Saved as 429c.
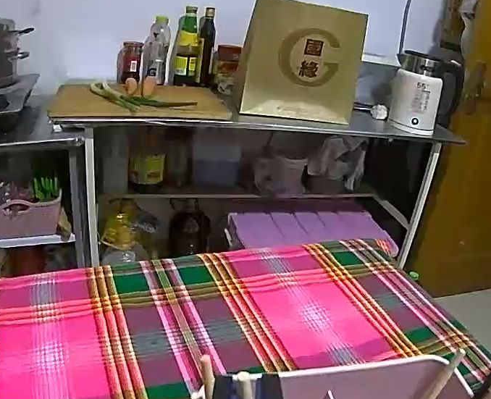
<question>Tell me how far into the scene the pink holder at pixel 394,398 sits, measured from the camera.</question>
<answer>23.4 centimeters.</answer>
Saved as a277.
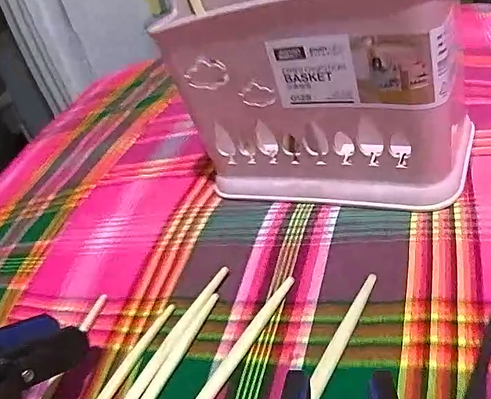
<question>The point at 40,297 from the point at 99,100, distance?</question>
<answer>38.4 centimeters.</answer>
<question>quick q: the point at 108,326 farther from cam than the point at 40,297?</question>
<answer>No.</answer>
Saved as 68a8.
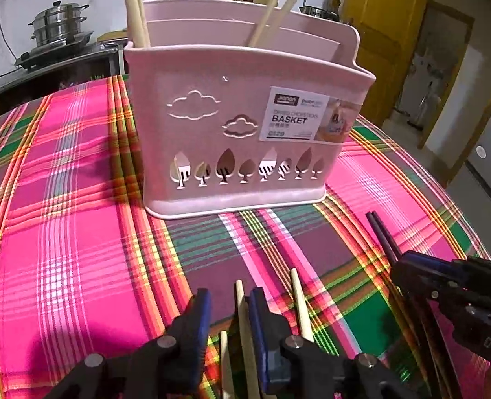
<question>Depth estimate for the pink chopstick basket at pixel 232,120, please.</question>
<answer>12.5 centimeters.</answer>
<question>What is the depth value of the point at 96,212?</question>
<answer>14.9 centimeters.</answer>
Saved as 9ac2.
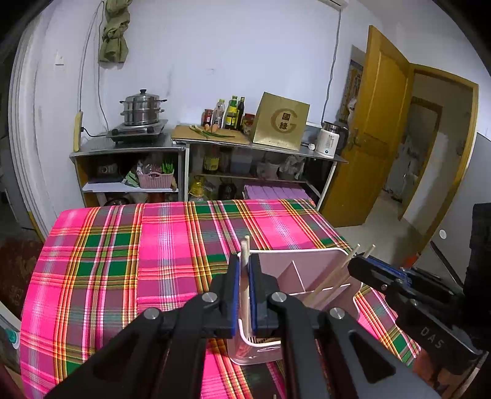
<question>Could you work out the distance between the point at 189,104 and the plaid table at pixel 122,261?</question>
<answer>124.6 centimeters.</answer>
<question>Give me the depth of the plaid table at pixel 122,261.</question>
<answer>29.6 centimeters.</answer>
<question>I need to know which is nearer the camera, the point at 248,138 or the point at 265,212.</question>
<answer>The point at 265,212.</answer>
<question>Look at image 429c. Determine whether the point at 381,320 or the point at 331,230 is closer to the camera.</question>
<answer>The point at 381,320.</answer>
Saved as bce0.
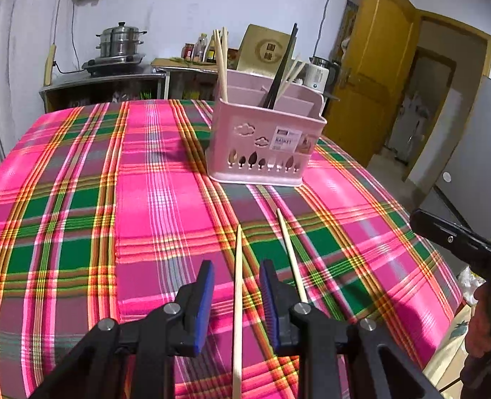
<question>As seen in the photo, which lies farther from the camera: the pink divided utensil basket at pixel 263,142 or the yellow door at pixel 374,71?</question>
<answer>The yellow door.</answer>
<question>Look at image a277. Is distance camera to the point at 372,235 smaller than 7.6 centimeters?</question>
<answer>No.</answer>
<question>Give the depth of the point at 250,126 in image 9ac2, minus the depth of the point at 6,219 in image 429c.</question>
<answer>27.2 centimeters.</answer>
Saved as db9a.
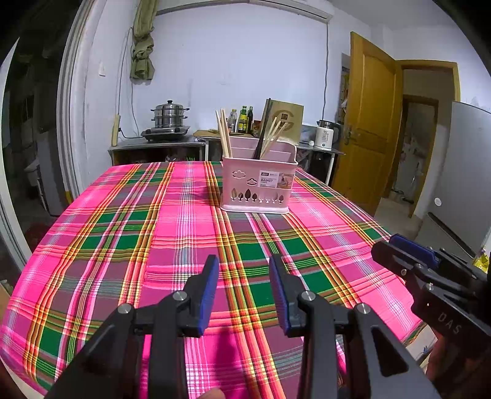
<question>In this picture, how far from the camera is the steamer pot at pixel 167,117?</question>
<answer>119.5 centimeters.</answer>
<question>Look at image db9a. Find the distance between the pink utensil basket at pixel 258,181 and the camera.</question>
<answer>36.0 centimeters.</answer>
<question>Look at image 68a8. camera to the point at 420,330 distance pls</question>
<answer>12.1 centimeters.</answer>
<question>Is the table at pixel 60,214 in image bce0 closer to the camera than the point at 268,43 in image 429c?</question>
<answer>Yes.</answer>
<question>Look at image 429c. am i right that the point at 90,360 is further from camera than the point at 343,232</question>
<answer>No.</answer>
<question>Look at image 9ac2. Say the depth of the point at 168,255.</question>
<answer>33.6 centimeters.</answer>
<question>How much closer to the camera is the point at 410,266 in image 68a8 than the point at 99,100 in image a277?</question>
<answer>44.2 centimeters.</answer>
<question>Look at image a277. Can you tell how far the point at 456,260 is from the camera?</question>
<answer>16.0 centimeters.</answer>
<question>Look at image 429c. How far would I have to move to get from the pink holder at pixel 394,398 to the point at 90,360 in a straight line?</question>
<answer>27.0 centimeters.</answer>
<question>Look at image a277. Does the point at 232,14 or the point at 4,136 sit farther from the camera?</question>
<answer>The point at 4,136.</answer>
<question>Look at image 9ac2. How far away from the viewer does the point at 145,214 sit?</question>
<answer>41.7 centimeters.</answer>
